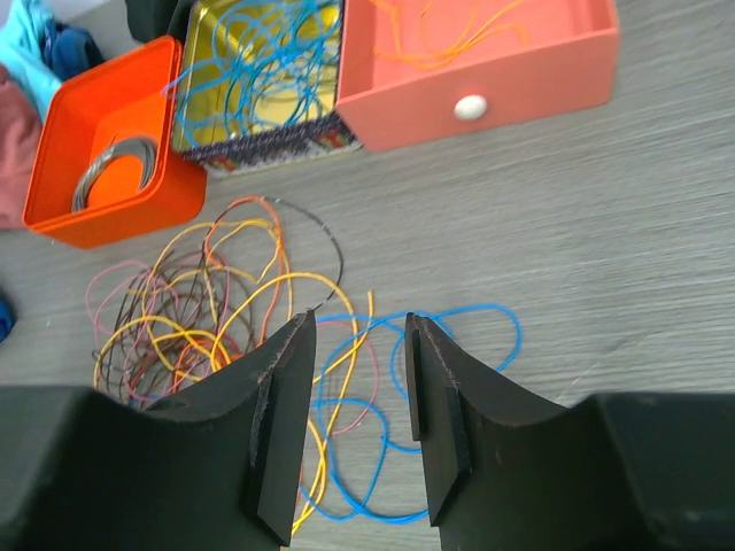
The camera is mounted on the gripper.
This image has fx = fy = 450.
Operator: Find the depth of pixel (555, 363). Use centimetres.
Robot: 27.6
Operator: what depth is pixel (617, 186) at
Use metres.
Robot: 0.293
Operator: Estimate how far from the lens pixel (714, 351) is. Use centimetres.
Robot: 24.7
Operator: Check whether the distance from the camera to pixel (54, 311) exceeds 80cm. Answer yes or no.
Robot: No.
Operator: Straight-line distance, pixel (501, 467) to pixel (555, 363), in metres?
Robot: 0.246
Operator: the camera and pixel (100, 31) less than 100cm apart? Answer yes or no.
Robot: Yes.
